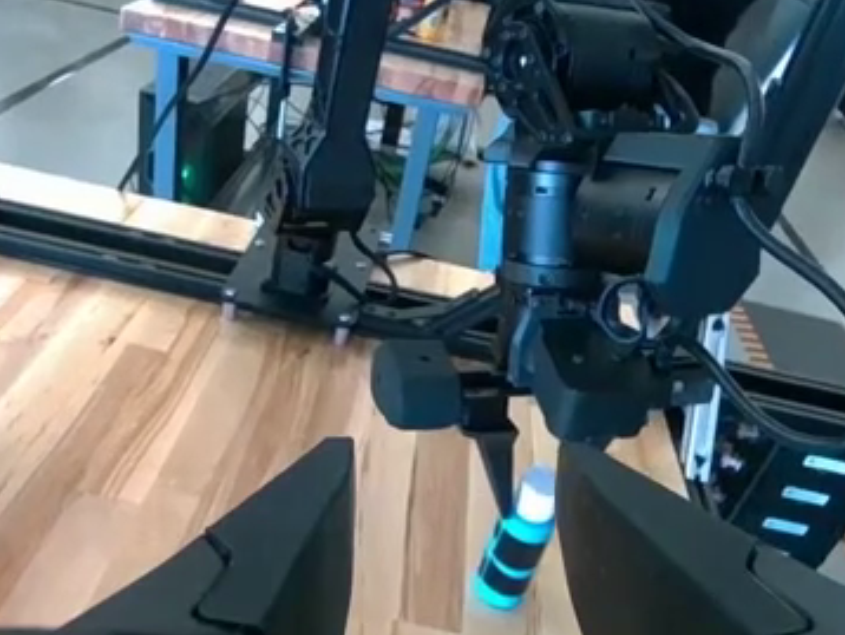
Prompt: Where is the teal white-capped bottle at x=515, y=544 left-right relative to the gripper fingers, and how far, in cm? Tell me briefly.
Response: Roughly 6.5cm right.

Prompt: Tell me the along-axis distance from the gripper's tips to the teal white-capped bottle at x=515, y=544. (Unit: cm) Tell me briefly.
Response: Roughly 29.8cm ahead of the tips.

Prompt: vertical offset of the teal white-capped bottle at x=515, y=544 from the tool axis in the gripper's frame, in cm? Tell me briefly.
Response: Go 20.9cm down.

